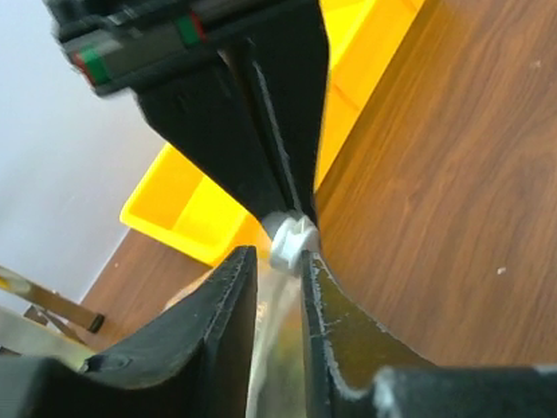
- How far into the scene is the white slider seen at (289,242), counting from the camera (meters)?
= 0.16
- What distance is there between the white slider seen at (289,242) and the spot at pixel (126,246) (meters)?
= 0.58
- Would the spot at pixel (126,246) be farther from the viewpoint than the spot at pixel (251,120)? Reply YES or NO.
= YES
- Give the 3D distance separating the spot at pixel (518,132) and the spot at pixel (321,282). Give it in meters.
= 0.28
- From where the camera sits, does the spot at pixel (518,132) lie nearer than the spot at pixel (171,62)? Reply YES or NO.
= NO
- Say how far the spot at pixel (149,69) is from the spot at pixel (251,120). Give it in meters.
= 0.03
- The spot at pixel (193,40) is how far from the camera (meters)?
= 0.12
